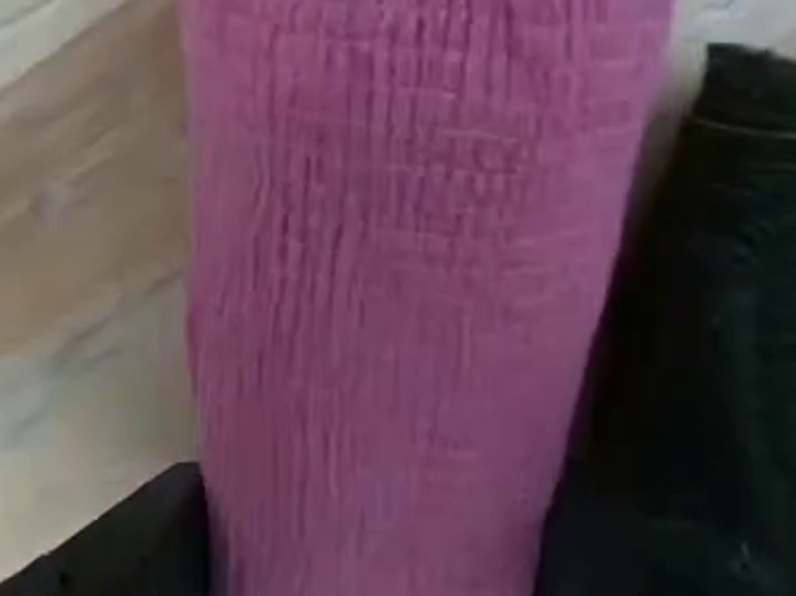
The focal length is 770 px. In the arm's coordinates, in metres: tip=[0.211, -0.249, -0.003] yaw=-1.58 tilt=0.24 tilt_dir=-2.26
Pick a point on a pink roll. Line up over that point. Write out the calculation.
Pink roll: pixel (423, 44)
Where the gripper would land: (366, 480)
Gap right in the picture ≈ -0.003 m
Gap up in the picture ≈ 0.061 m
Picture right, in the arm's axes = (cos(yaw), sin(yaw)) = (cos(-1.58), sin(-1.58)) = (-0.009, -1.000)
Picture up, in the arm's axes = (-sin(yaw), cos(yaw)) = (1.000, -0.009)
Move = gap right × picture right + gap up × picture up = -0.003 × (-0.009, -1.000) + 0.061 × (1.000, -0.009) = (0.061, 0.002) m
Target = tip + move = (0.211, -0.249) + (0.061, 0.002) = (0.272, -0.247) m
Distance to move = √(0.061² + 0.002²) = 0.061 m
Lined up before the move (within 0.02 m)? 0.061 ≥ 0.02, so no
